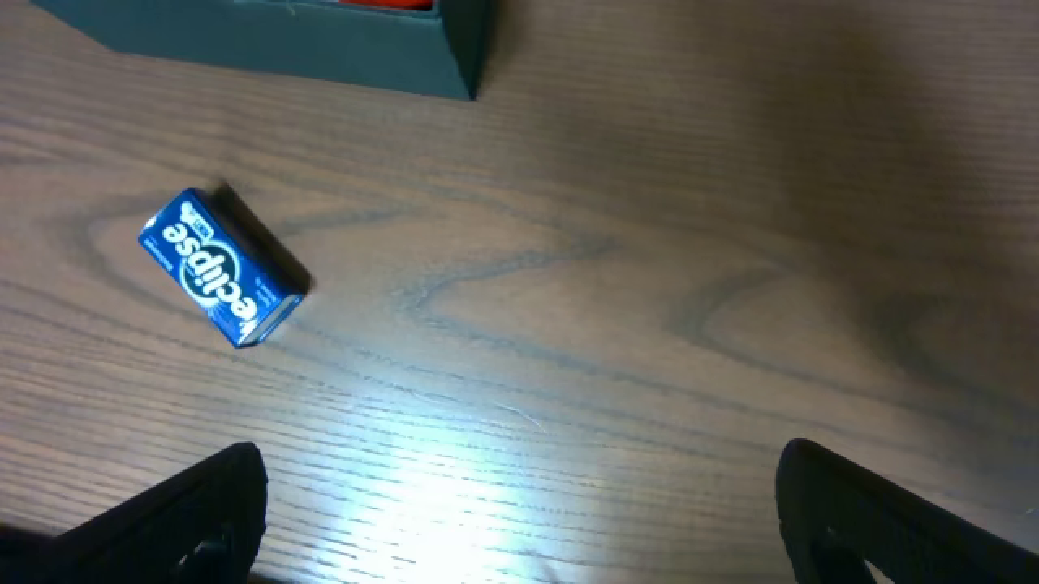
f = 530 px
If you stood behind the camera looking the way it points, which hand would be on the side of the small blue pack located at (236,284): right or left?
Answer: left
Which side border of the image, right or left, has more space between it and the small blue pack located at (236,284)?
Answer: right
